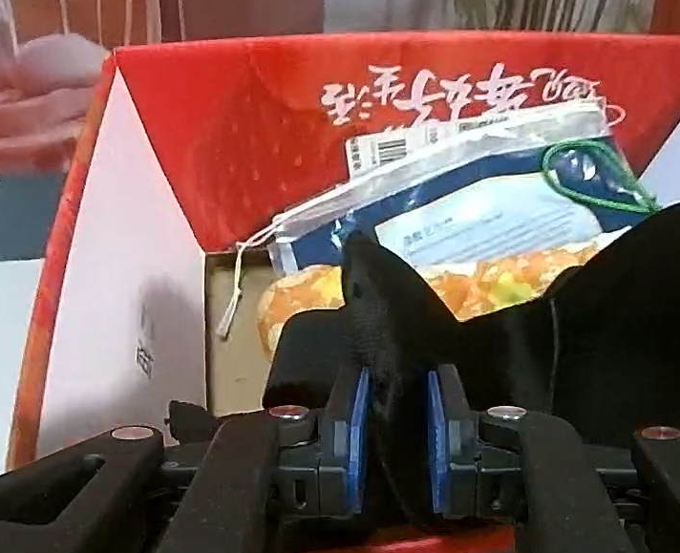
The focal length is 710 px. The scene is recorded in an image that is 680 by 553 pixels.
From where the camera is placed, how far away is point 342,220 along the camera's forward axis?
301mm

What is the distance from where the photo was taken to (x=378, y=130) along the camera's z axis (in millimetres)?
306

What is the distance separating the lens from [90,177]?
0.214 m

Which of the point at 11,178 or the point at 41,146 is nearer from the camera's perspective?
the point at 11,178

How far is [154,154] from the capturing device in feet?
0.973

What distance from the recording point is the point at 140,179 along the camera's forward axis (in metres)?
0.271

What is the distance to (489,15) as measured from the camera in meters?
0.514

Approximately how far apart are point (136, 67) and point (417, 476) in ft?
0.670

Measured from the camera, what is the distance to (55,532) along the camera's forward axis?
0.229 feet

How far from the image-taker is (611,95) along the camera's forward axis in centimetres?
30.9

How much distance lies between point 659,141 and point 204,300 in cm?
23.7

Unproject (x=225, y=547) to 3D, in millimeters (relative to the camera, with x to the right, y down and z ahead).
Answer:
(-12, 28, 70)

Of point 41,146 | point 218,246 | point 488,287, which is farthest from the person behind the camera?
point 41,146

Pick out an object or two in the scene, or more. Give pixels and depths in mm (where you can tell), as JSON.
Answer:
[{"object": "open red box", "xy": [599, 83], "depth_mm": 305}, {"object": "black eye mask", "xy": [647, 322]}]

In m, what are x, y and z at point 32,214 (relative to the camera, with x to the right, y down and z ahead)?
(-0.178, -0.033, 0.386)

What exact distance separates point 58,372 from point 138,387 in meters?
0.051

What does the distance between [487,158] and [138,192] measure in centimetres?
14.6

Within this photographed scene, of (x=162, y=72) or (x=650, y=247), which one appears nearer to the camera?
(x=650, y=247)
